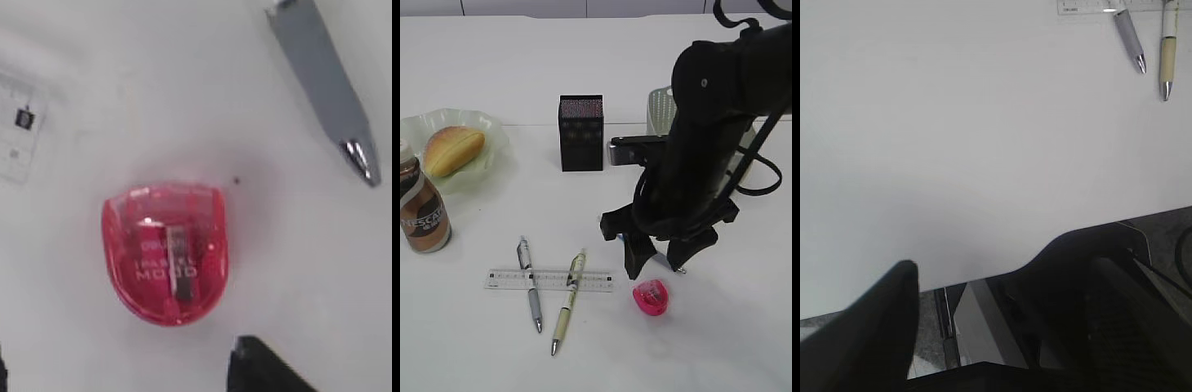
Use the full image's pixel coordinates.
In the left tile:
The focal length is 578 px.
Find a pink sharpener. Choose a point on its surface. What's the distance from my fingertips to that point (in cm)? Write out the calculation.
Where the fingertips would meet: pixel (113, 356), depth: about 12.1 cm
Pink sharpener: pixel (167, 253), depth: about 17.0 cm
Ahead = object depth - fingertip depth = 17.0 - 12.1 = 4.9 cm
Right of the fingertips: about 1.5 cm
Down from the fingertips: about -2.0 cm
Distance = sqrt(ahead^2 + right^2 + down^2) = sqrt(4.9^2 + 1.5^2 + (-2.0)^2) = 5.5 cm
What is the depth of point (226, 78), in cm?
16.6
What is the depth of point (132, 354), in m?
0.20
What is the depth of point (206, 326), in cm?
19.3
